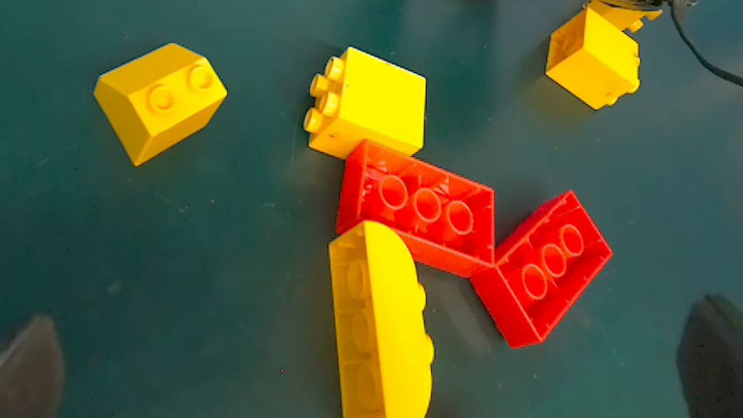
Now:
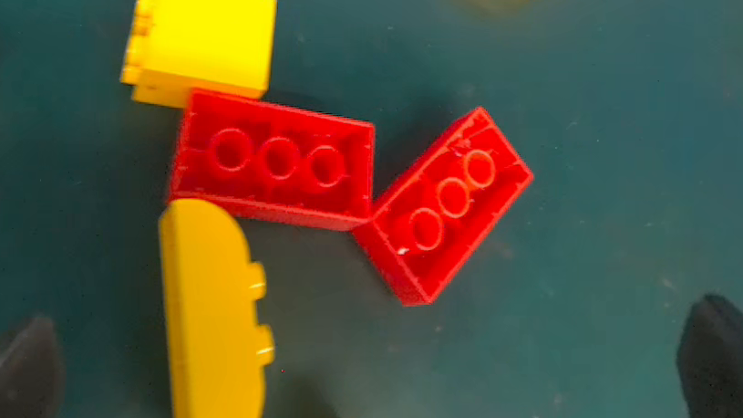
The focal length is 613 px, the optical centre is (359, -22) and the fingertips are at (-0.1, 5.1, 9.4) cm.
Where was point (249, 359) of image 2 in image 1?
[420, 357]
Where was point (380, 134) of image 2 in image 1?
[497, 199]
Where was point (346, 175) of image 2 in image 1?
[474, 228]
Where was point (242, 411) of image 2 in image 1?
[416, 397]
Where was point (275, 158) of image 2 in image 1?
[424, 204]
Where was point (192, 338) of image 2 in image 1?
[380, 333]
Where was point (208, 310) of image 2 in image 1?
[390, 312]
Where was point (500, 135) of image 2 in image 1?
[586, 215]
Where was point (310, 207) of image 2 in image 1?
[451, 247]
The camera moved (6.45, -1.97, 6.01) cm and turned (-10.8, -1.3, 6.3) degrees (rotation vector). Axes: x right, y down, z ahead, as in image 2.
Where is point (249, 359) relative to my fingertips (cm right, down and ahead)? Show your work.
Same point in image 1: (420, 357)
Lens distortion: small
Without the rotation = (420, 357) rotated by (10.8, 1.3, -6.3) degrees = (460, 205)
Parallax in x = 460 - 249 = 211 px
Pixels from centre = 460 - 359 = 101 px
Depth = (focal length * move right - pixels from centre * move ahead) / parallax = (613 * 6.45 - 101 * 6.01) / 211 = (3953.85 - 607.01) / 211 = 3346.84 / 211 = 15.9 cm
Right of the camera: about -2.8 cm
Down from the camera: about 9.2 cm
From the fingertips = (right, down, depth) - fingertips = (-2.8, 9.2, 15.9) - (-0.1, 5.1, 9.4) = (-2.7, 4.1, 6.5) cm
Between the fingers? no
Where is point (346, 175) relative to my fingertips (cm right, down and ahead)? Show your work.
Same point in image 1: (474, 228)
Lens distortion: small
Without the rotation = (474, 228) rotated by (10.8, 1.3, -6.3) degrees = (501, 89)
Parallax in x = 501 - 346 = 155 px
Pixels from centre = 501 - 359 = 142 px
Depth = (focal length * move right - pixels from centre * move ahead) / parallax = (613 * 6.45 - 142 * 6.01) / 155 = (3953.85 - 853.42) / 155 = 3100.43 / 155 = 20.0 cm
Right of the camera: about -0.4 cm
Down from the camera: about 6.0 cm
From the fingertips = (right, down, depth) - fingertips = (-0.4, 6.0, 20.0) - (-0.1, 5.1, 9.4) = (-0.3, 0.9, 10.6) cm
Between the fingers? no
